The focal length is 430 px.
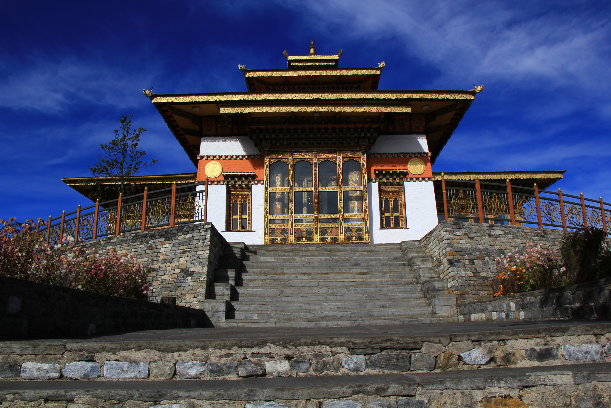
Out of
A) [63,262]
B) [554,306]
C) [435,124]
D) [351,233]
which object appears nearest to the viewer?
[554,306]

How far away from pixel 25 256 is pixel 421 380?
7.27 meters

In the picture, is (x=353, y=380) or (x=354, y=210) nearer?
(x=353, y=380)

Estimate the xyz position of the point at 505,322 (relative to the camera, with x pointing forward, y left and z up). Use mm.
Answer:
(6535, -3051, -1800)

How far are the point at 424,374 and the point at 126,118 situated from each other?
16.5 m

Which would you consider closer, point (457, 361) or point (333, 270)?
point (457, 361)

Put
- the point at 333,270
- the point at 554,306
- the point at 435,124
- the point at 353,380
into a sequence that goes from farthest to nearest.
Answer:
1. the point at 435,124
2. the point at 333,270
3. the point at 554,306
4. the point at 353,380

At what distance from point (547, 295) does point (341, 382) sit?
458 cm

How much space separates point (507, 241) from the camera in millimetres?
11883

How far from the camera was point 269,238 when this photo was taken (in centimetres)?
1451

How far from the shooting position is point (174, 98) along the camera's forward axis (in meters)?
15.4

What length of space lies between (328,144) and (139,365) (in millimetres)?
12517

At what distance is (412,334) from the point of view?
159 inches

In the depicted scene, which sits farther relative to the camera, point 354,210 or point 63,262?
point 354,210

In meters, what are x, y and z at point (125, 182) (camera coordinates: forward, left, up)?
(17.62, 7.41, 0.90)

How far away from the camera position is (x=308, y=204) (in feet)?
48.9

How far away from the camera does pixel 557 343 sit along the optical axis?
380 centimetres

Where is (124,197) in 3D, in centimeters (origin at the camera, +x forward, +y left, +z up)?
(1397, 591, 21)

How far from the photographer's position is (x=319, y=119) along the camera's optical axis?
15328mm

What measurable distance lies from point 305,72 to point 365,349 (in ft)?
52.1

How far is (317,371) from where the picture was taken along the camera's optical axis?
12.2ft

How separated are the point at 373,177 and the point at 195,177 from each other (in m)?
7.57

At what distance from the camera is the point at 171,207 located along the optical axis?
13.0 meters
